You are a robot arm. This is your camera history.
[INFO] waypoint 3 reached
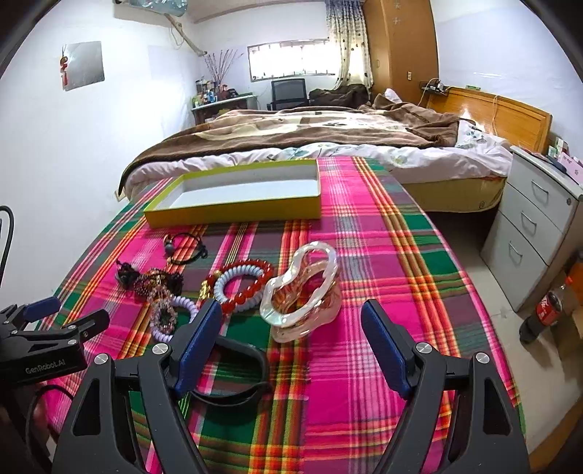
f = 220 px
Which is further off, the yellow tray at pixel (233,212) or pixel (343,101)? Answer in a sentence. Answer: Between pixel (343,101) and the yellow tray at pixel (233,212), the one that lies farther from the camera is pixel (343,101).
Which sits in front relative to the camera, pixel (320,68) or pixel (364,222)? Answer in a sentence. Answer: Comparing pixel (320,68) with pixel (364,222), the nearer to the camera is pixel (364,222).
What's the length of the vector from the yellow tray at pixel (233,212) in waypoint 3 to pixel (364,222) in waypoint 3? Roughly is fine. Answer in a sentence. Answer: The distance from the yellow tray at pixel (233,212) in waypoint 3 to pixel (364,222) in waypoint 3 is 173 millimeters.
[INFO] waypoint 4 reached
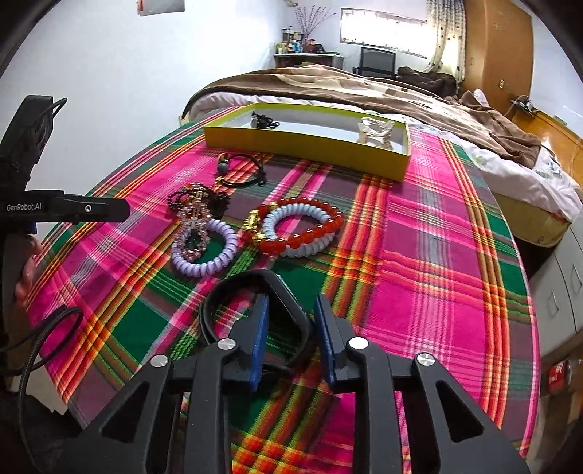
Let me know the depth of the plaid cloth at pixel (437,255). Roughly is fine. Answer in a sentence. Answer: The scene depth at the plaid cloth at pixel (437,255) is 152 millimeters.
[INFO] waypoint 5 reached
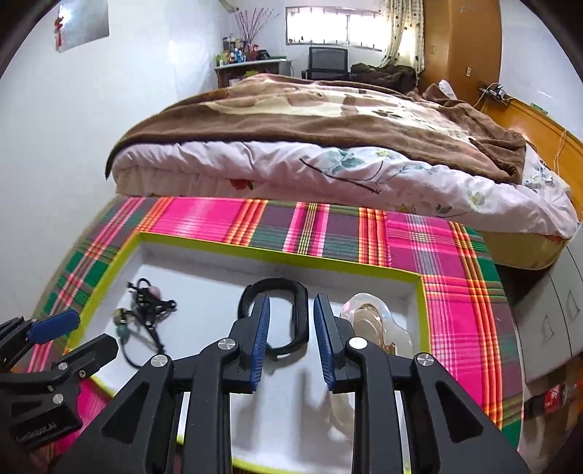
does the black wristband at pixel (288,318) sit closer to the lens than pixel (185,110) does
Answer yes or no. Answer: Yes
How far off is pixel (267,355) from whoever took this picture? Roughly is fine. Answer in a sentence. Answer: Along the camera's viewing axis, pixel (267,355) is 152 millimeters out.
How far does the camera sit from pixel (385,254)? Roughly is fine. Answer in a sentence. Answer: Pixel (385,254) has a depth from the camera of 216 millimeters.
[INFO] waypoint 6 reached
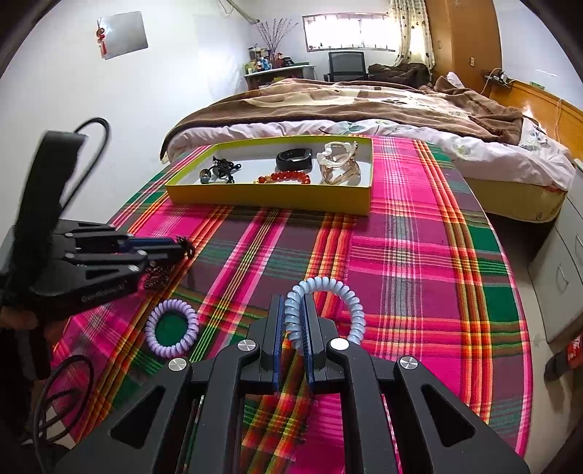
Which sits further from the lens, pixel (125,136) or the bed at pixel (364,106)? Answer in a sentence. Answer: Between the bed at pixel (364,106) and pixel (125,136), the more distant from the lens is pixel (125,136).
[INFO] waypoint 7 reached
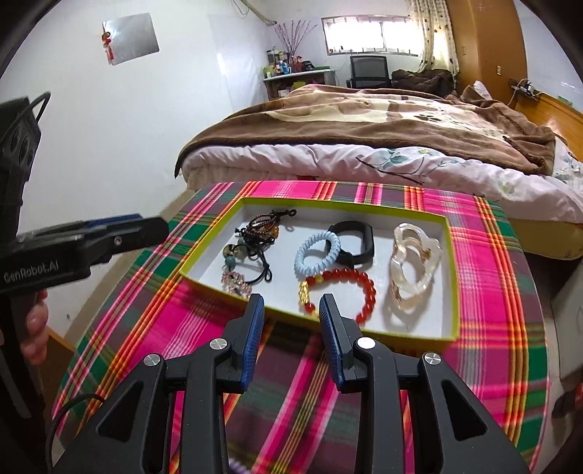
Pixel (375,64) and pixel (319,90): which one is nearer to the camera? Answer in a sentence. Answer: Between pixel (375,64) and pixel (319,90), the one more in the foreground is pixel (319,90).
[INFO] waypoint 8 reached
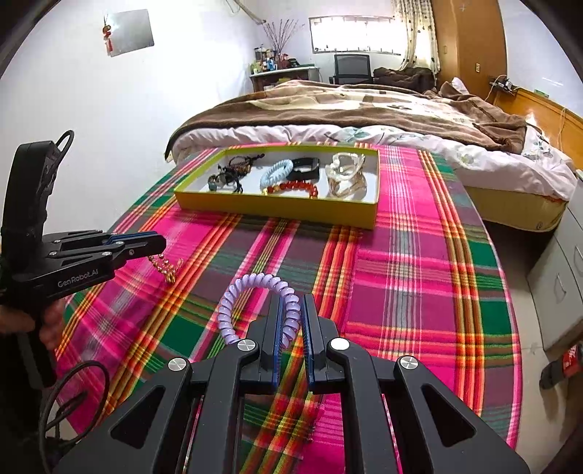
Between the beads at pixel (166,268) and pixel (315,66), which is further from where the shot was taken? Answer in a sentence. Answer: From the camera's viewpoint, the farther of pixel (315,66) and the beads at pixel (166,268) is pixel (315,66).
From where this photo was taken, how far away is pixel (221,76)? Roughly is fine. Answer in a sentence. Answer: The depth of pixel (221,76) is 1695 millimeters.
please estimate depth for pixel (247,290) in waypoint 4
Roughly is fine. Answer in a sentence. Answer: From where the picture was taken, pixel (247,290) in waypoint 4 is about 138 millimeters away.
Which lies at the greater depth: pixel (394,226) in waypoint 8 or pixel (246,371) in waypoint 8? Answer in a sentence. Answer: Comparing pixel (246,371) in waypoint 8 and pixel (394,226) in waypoint 8, the more distant object is pixel (394,226) in waypoint 8.
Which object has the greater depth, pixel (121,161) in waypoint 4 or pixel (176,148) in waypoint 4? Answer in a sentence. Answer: Looking at pixel (121,161) in waypoint 4 and pixel (176,148) in waypoint 4, the one further back is pixel (121,161) in waypoint 4.
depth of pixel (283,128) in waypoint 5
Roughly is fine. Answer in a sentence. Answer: In camera coordinates, pixel (283,128) in waypoint 5 has a depth of 570 millimeters.
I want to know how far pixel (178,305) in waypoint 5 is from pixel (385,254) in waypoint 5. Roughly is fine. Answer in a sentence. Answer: From pixel (178,305) in waypoint 5 to pixel (385,254) in waypoint 5 it is 206 millimeters.
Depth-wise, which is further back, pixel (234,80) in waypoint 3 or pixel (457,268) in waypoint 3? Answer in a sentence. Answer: Of pixel (234,80) in waypoint 3 and pixel (457,268) in waypoint 3, the one sitting further away is pixel (234,80) in waypoint 3.
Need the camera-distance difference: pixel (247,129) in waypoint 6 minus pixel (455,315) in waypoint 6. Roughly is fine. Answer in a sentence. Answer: Measured from the camera, pixel (247,129) in waypoint 6 sits behind pixel (455,315) in waypoint 6 by 590 millimeters.
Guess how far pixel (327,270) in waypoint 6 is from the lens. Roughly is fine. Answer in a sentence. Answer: The camera sees pixel (327,270) in waypoint 6 at a depth of 179 millimeters.
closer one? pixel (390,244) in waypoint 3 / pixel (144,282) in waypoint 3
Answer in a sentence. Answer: Looking at pixel (390,244) in waypoint 3 and pixel (144,282) in waypoint 3, what sits nearer the lens is pixel (144,282) in waypoint 3.
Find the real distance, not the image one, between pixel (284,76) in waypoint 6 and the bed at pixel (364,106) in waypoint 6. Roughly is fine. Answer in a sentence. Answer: The real-world distance between pixel (284,76) in waypoint 6 and the bed at pixel (364,106) in waypoint 6 is approximately 1971 millimeters.
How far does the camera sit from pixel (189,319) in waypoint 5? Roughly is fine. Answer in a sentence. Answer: The distance from the camera to pixel (189,319) in waypoint 5 is 172 millimeters.
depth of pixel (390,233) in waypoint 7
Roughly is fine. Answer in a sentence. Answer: From the lens, pixel (390,233) in waypoint 7 is about 252 millimeters away.
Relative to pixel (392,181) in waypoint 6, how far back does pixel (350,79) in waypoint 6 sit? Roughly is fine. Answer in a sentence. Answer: Seen from the camera, pixel (350,79) in waypoint 6 lies further off than pixel (392,181) in waypoint 6 by about 1770 millimeters.
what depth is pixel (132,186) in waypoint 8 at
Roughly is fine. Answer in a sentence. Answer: By my estimate, pixel (132,186) in waypoint 8 is 1196 millimeters from the camera.
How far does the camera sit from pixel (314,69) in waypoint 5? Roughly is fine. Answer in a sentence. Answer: Pixel (314,69) in waypoint 5 sits 1894 millimeters from the camera.
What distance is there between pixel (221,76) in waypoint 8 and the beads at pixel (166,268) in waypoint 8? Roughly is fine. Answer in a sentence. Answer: The distance from pixel (221,76) in waypoint 8 to the beads at pixel (166,268) in waypoint 8 is 2314 millimeters.
